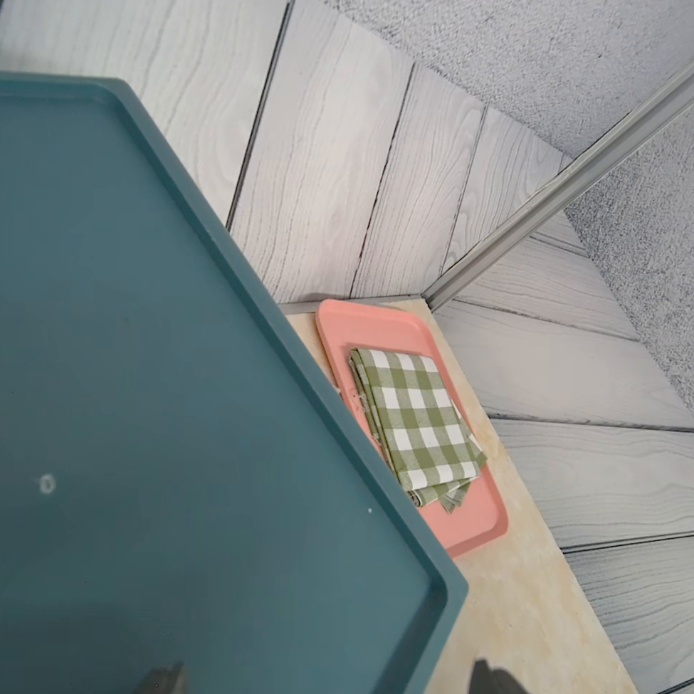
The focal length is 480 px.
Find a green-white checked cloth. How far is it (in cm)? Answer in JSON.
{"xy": [433, 453], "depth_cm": 54.5}
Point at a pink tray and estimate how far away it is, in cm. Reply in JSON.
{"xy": [352, 326], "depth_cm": 56.8}
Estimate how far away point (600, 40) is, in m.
0.436
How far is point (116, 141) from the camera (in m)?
0.180
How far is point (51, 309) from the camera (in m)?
0.136
